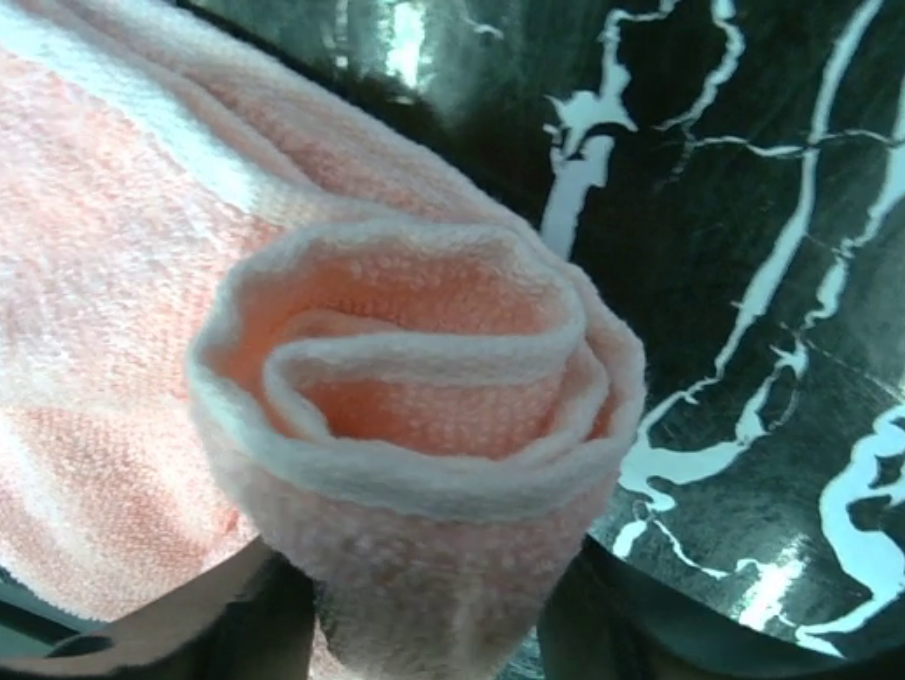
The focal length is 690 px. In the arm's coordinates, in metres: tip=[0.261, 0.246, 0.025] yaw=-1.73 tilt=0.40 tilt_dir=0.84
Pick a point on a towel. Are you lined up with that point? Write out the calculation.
Towel: pixel (275, 284)
Where the gripper would land: (423, 516)
Error right in the picture ≈ -0.018 m
Error up in the picture ≈ 0.060 m
Picture right, in the arm's axes = (cos(yaw), sin(yaw)) = (cos(-1.73), sin(-1.73)) = (-0.159, -0.987)
Picture up, in the arm's axes = (-sin(yaw), cos(yaw)) = (0.987, -0.159)
Move = error right × picture right + error up × picture up = -0.018 × (-0.159, -0.987) + 0.060 × (0.987, -0.159) = (0.062, 0.008) m
New position = tip + move = (0.261, 0.246) + (0.062, 0.008) = (0.323, 0.254) m
Length of the move = √(0.062² + 0.008²) = 0.063 m
Lined up (within 0.02 m)? 0.063 ≥ 0.02, so no
